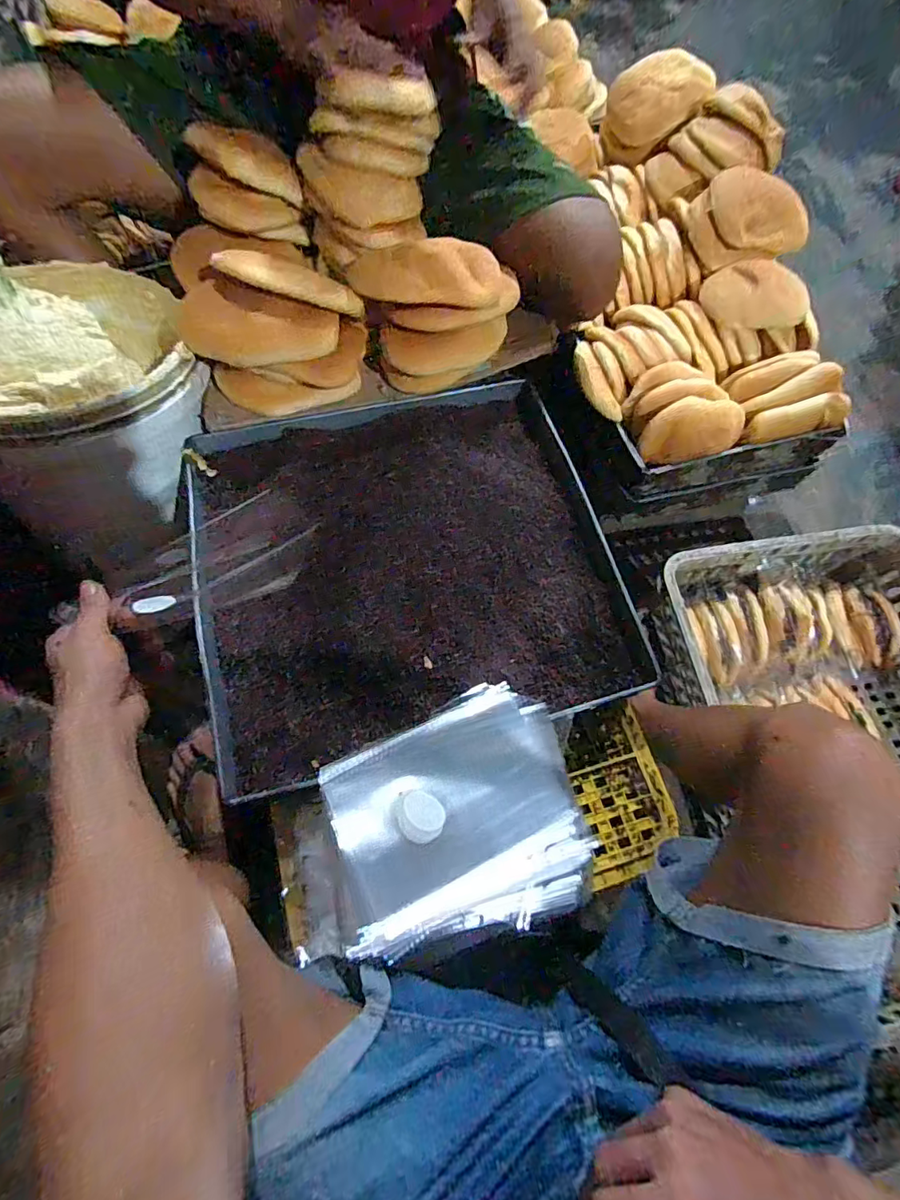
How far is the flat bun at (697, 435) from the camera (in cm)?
75.1
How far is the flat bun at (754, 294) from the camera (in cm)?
81.9
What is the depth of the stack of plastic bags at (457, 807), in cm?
46.7
